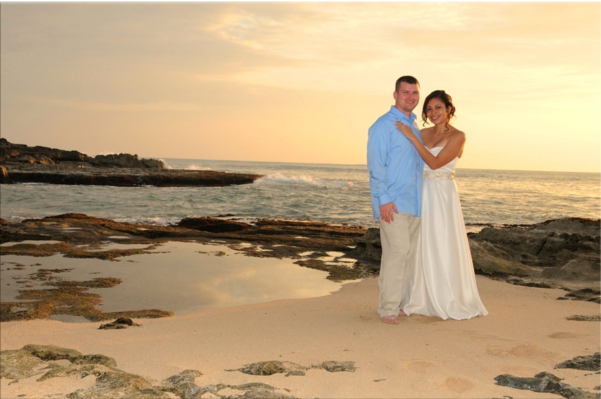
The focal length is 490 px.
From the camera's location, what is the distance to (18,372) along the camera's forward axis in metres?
2.82

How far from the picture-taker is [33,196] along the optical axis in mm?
20899

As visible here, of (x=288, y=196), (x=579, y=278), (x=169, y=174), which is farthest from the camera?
(x=169, y=174)

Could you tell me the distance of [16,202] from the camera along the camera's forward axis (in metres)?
18.6

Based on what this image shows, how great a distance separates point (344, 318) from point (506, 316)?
1402 mm

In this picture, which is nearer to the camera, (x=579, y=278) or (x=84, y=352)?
(x=84, y=352)

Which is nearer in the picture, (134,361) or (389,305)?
(134,361)

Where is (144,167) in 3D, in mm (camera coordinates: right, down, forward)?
(-13600, -2791, 43082)

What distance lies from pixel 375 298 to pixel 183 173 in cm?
3352

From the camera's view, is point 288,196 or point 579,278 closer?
point 579,278

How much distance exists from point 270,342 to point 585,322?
2.57 m

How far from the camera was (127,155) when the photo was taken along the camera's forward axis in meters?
44.8

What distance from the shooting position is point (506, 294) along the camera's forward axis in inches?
208

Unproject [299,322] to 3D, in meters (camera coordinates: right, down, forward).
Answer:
(-0.01, 1.03, 4.14)

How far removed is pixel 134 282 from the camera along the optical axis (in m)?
5.98

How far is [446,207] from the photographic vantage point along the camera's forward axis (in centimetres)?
449

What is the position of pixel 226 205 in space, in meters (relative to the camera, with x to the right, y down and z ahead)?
(-3.09, 0.26, 20.53)

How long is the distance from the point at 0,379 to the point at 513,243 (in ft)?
25.5

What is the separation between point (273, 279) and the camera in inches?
248

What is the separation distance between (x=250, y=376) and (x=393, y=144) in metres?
2.25

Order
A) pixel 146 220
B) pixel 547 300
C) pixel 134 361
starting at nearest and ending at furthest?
pixel 134 361 → pixel 547 300 → pixel 146 220

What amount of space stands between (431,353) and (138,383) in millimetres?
1845

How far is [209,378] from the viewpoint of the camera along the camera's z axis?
9.25 feet
